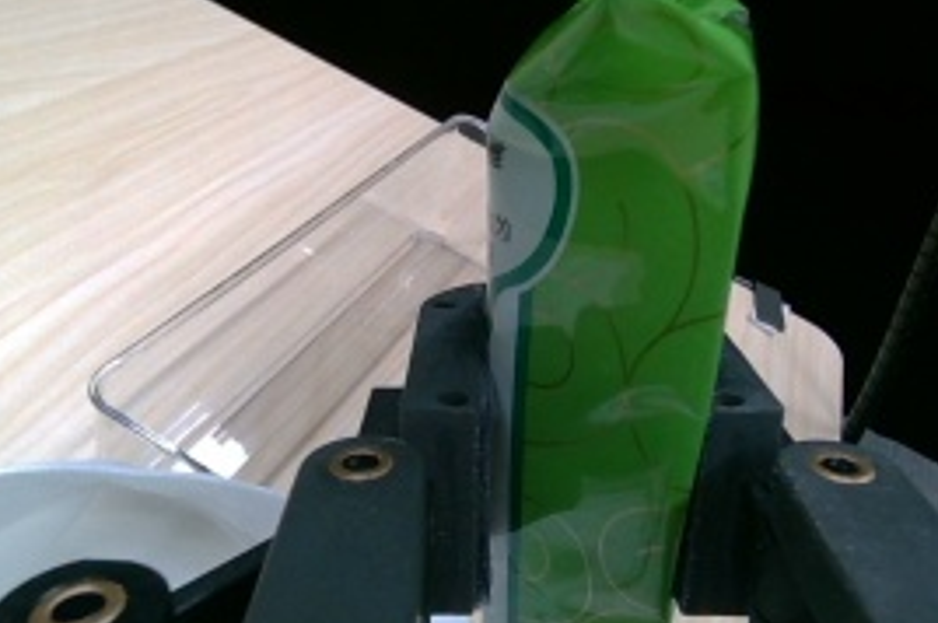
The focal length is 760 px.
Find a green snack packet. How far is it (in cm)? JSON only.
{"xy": [624, 113], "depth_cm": 6.6}
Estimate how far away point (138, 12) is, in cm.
51.1
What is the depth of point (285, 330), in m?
0.351
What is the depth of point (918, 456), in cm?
133.2
